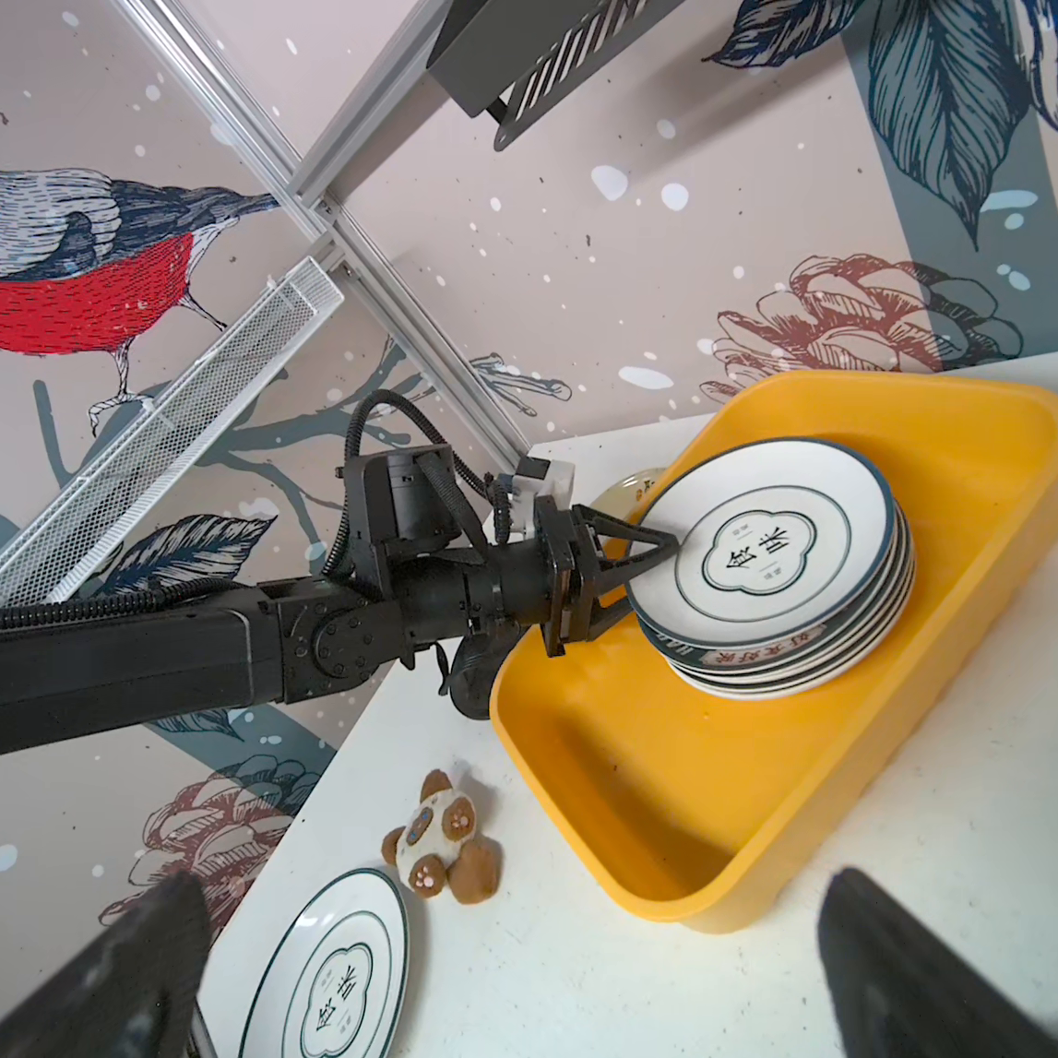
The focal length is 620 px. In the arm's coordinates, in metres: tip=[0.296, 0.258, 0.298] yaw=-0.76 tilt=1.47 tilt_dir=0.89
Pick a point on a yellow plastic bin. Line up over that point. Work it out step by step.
Yellow plastic bin: pixel (694, 793)
Where the gripper would land: below the picture
Offset right in the picture: about -0.057 m
Offset up in the picture: about 0.196 m
Picture right, in the arm's axes = (cos(yaw), sin(yaw)) = (cos(-0.76), sin(-0.76)) = (0.725, -0.689)
Picture up, in the arm's axes = (-sin(yaw), cos(yaw)) = (0.689, 0.725)
Move = offset right * picture right + offset up * picture up = -0.057 * (0.725, -0.689) + 0.196 * (0.689, 0.725) = (0.094, 0.181) m
Target = tip + move = (0.296, 0.258) + (0.094, 0.181) = (0.390, 0.439) m
Length of the move = sqrt(0.094^2 + 0.181^2) = 0.204 m
Lined up to begin with (within 0.02 m)? 0.204 >= 0.02, so no
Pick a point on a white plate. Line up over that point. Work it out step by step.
White plate: pixel (779, 520)
Where the gripper would land: below the picture
Offset right in the picture: about 0.071 m
Offset up in the picture: about 0.325 m
Picture right, in the arm's axes = (cos(yaw), sin(yaw)) = (cos(-0.76), sin(-0.76)) = (0.725, -0.689)
Picture up, in the arm's axes = (-sin(yaw), cos(yaw)) = (0.689, 0.725)
Move = offset right * picture right + offset up * picture up = 0.071 * (0.725, -0.689) + 0.325 * (0.689, 0.725) = (0.275, 0.187) m
Target = tip + move = (0.296, 0.258) + (0.275, 0.187) = (0.571, 0.445) m
Length of the move = sqrt(0.275^2 + 0.187^2) = 0.333 m
Lined up to begin with (within 0.02 m)? 0.333 >= 0.02, so no
